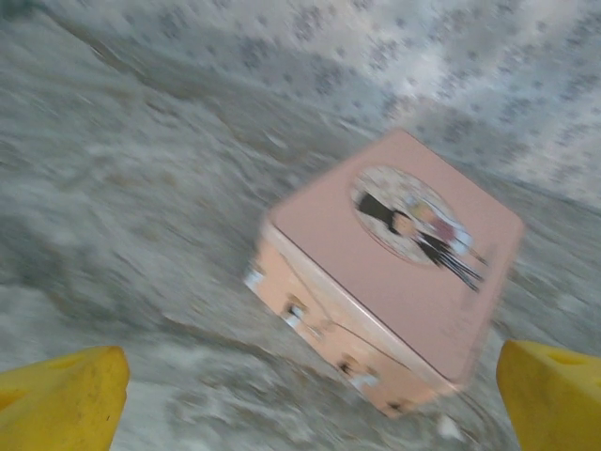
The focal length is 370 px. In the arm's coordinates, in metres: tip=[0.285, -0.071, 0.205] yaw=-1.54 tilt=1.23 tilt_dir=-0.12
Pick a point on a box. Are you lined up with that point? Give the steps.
Box: pixel (385, 260)
Where the gripper would land, going straight down: below the image
Error right in the image ≈ 0.102 m
Error up in the image ≈ 0.135 m
Image right, in the arm's axes = (cos(yaw), sin(yaw)) = (cos(-1.54), sin(-1.54)) = (0.031, -1.000)
Image up, in the arm's axes = (-sin(yaw), cos(yaw)) = (1.000, 0.031)
Move = error right · image right + error up · image up = 0.102 · (0.031, -1.000) + 0.135 · (1.000, 0.031) = (0.138, -0.098) m
Goal = tip + move = (0.285, -0.071) + (0.138, -0.098) = (0.423, -0.169) m
Distance to move = √(0.138² + (-0.098)²) = 0.169 m
Lined up (within 0.02 m)? 0.169 ≥ 0.02, so no
